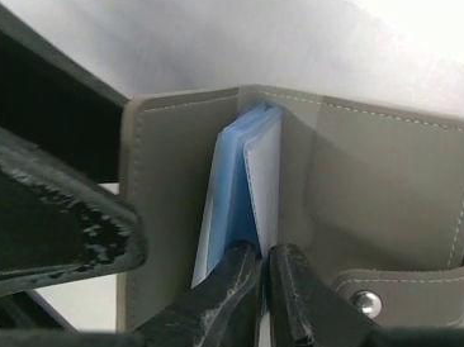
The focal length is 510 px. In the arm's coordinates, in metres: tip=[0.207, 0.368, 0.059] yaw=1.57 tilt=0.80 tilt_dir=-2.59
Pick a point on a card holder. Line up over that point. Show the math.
Card holder: at (382, 181)
Going straight down, the gripper lands at: (327, 218)
Offset right in the image ≈ 0.020 m
Offset up in the image ≈ 0.016 m
Image right, in the arm's axes = (cos(yaw), sin(yaw)) = (cos(1.57), sin(1.57)) = (0.001, 1.000)
Image up, in the arm's axes = (-sin(yaw), cos(yaw)) = (-1.000, 0.001)
Move = offset right * image right + offset up * image up = 0.020 * (0.001, 1.000) + 0.016 * (-1.000, 0.001) = (-0.016, 0.020) m
New position = tip + move = (0.207, 0.368) + (-0.016, 0.020) = (0.191, 0.388) m
Length of the move = sqrt((-0.016)^2 + 0.020^2) = 0.026 m
Lined up before moving (within 0.02 m)? 0.026 >= 0.02, so no
